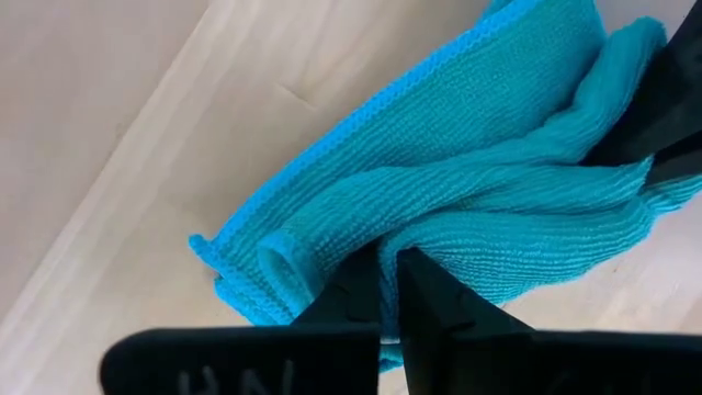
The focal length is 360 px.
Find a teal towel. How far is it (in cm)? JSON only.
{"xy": [444, 175], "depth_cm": 11.0}
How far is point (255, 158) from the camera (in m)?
0.11
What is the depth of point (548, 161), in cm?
12.1
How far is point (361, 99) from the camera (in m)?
0.11
